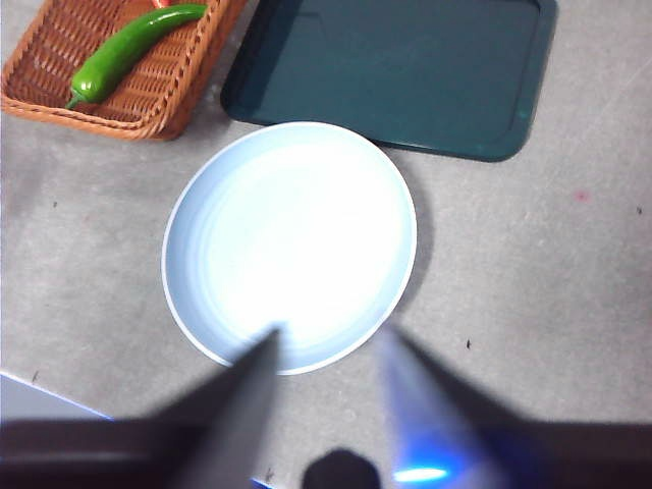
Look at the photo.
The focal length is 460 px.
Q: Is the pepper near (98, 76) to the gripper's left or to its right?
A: left
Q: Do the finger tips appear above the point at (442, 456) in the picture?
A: yes
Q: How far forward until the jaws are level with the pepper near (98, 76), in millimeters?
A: about 349 millimeters
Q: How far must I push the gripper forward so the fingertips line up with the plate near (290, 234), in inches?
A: about 9.5 inches
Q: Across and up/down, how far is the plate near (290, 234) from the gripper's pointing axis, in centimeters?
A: 3.5 centimeters left, then 5.5 centimeters down
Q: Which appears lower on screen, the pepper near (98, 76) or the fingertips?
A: the fingertips
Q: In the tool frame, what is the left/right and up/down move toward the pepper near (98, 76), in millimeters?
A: 218 millimeters left, then 61 millimeters up
